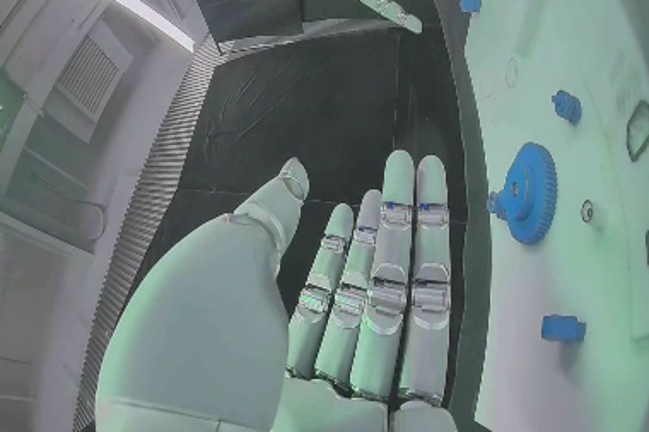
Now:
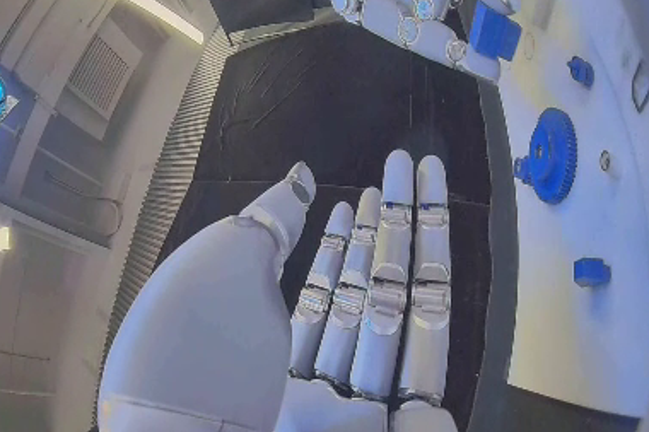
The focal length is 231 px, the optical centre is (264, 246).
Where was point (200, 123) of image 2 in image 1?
[187, 131]
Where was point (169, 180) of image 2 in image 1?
[155, 187]
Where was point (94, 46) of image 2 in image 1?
[85, 48]
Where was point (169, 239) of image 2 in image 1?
[152, 248]
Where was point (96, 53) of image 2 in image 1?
[86, 55]
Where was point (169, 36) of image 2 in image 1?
[160, 41]
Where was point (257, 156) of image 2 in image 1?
[241, 167]
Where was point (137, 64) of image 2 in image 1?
[127, 67]
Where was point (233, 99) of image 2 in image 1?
[220, 109]
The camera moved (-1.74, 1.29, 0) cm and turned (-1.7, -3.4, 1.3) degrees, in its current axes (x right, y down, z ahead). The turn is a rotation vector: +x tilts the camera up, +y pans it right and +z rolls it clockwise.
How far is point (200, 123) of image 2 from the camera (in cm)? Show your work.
In image 1: (187, 131)
Lens distortion: too large to triangulate
Estimated depth ≈ 140.3 cm
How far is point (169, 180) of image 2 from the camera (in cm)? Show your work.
In image 1: (155, 187)
Lens distortion: too large to triangulate
Estimated depth ≈ 144.3 cm
